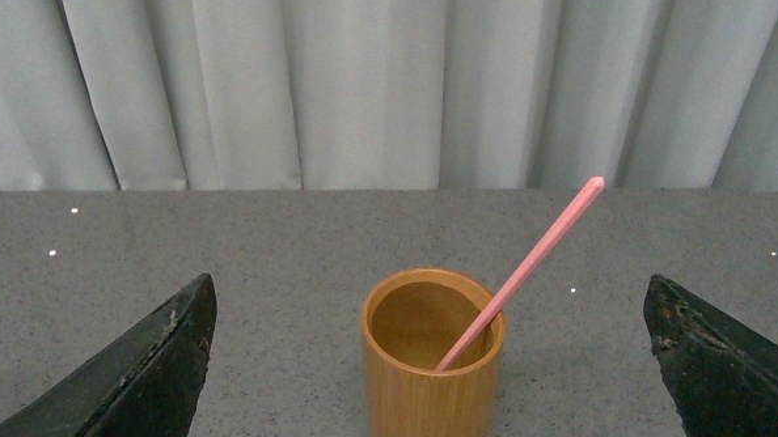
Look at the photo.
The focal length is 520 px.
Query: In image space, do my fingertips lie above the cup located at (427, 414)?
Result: yes
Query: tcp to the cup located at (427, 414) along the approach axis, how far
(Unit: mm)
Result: 104
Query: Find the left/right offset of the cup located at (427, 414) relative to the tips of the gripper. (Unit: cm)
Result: 1.9 right
